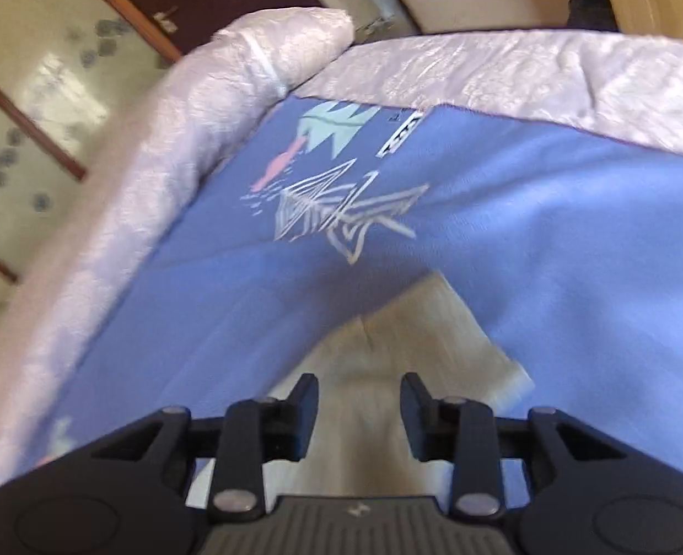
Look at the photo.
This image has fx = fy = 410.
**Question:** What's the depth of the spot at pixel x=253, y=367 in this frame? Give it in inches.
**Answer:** around 9.6 in

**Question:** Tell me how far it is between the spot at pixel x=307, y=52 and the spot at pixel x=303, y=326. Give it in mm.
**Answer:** around 501 mm

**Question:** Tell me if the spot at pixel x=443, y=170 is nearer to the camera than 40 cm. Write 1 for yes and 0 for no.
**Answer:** 1

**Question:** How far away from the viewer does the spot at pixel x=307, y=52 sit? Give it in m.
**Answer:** around 0.567 m

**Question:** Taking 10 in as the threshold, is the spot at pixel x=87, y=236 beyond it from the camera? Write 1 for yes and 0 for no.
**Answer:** 1

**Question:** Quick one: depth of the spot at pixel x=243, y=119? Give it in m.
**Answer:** around 0.580 m

